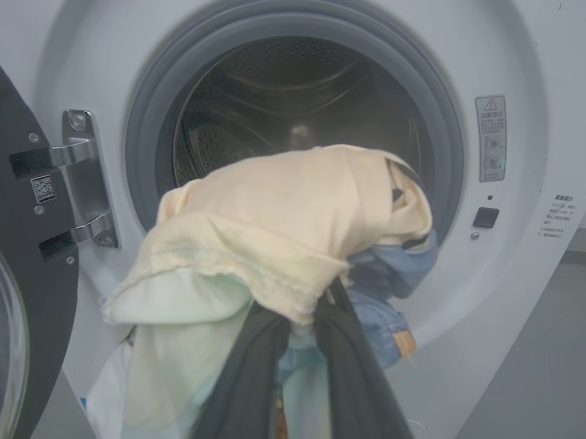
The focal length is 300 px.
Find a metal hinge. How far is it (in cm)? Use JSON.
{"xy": [72, 156], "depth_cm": 23.7}
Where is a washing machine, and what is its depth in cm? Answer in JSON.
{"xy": [94, 99], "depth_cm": 23.9}
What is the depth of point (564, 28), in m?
0.22
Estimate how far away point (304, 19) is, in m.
0.22
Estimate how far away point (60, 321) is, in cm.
24.7
